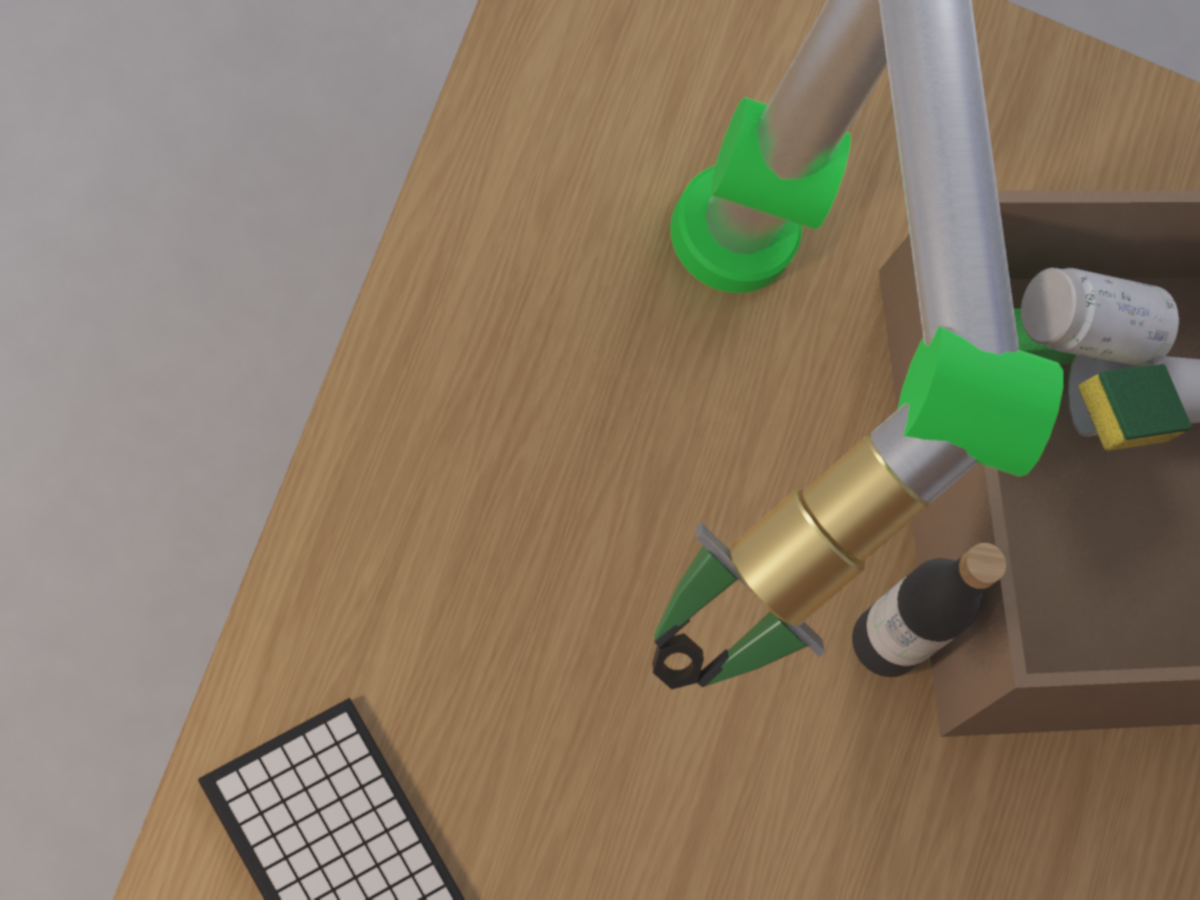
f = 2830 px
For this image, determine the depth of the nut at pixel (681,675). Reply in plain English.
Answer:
The nut at pixel (681,675) has a depth from the camera of 1.97 m.
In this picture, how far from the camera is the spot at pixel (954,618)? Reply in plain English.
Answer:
In this image, the depth of the spot at pixel (954,618) is roughly 2.12 m.
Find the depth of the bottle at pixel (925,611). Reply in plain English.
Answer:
The camera depth at the bottle at pixel (925,611) is 2.13 m.
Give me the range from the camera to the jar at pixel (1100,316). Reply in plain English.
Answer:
The distance from the camera to the jar at pixel (1100,316) is 2.23 m.
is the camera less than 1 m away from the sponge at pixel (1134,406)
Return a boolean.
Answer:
false
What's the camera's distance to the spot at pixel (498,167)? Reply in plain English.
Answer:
The spot at pixel (498,167) sits 2.33 m from the camera.
